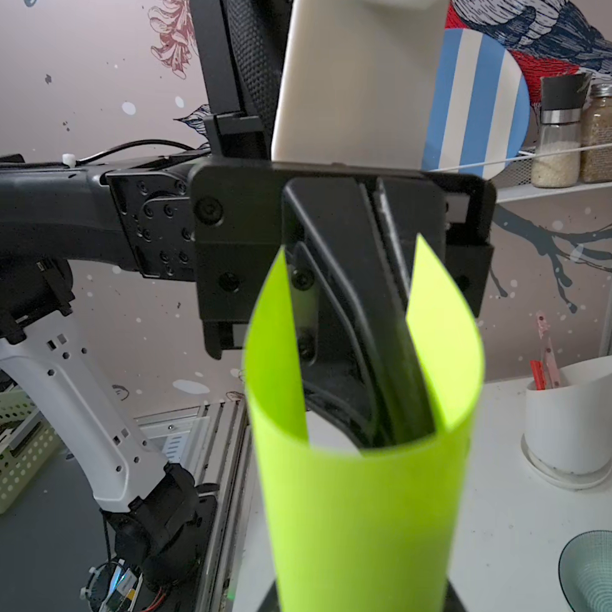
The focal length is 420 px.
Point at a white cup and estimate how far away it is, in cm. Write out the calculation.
Pixel: (574, 412)
Edge pixels: (554, 483), (587, 361)
Apparent size = √((587 − 554)² + (483 − 361)²) = 126 px
Actual size ≈ 16.2 cm
Depth = focal length × actual size ÷ apparent size = 420 × 16.2 ÷ 126 = 54.0 cm
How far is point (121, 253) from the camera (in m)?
0.26
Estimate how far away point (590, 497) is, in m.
0.55
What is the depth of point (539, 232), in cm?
72.2
